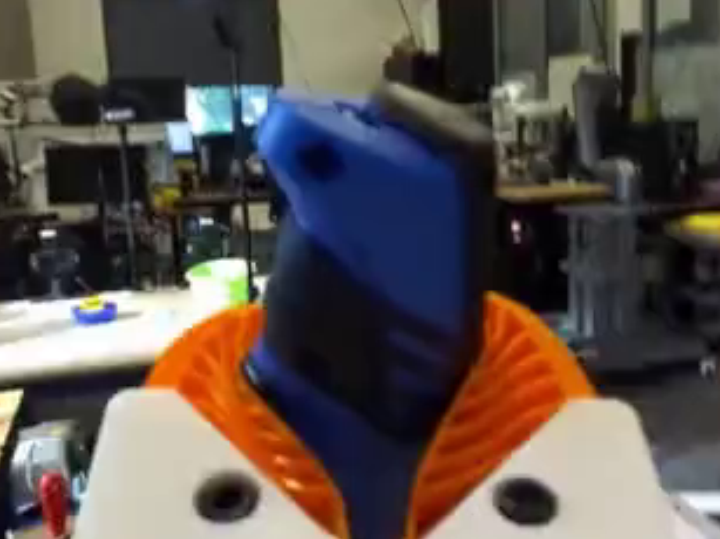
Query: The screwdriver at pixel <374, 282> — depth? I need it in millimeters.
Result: It's 159 mm away.
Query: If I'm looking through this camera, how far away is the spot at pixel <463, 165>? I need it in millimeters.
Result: Close to 149 mm.
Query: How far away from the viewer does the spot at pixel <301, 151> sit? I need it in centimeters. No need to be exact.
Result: It's roughly 15 cm from the lens.
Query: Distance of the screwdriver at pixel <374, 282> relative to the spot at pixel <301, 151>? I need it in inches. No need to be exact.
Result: About 1 in apart.
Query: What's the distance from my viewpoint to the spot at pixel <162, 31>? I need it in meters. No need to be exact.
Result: It's about 6.88 m away.
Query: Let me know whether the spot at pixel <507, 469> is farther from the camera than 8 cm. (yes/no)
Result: yes
